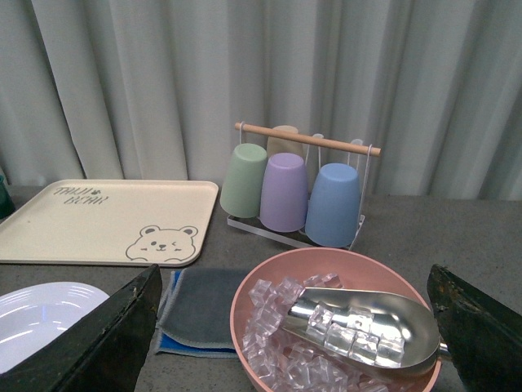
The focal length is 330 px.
| closer to TCP (the inverted green cup at (244, 180)/the metal scoop at (384, 323)) | metal scoop |
| the rack at (305, 139) offset from fingertips along pointing direction (cm) | 43.0 |
| the rack at (305, 139) offset left or right of the fingertips (cm) | 6.2 right |
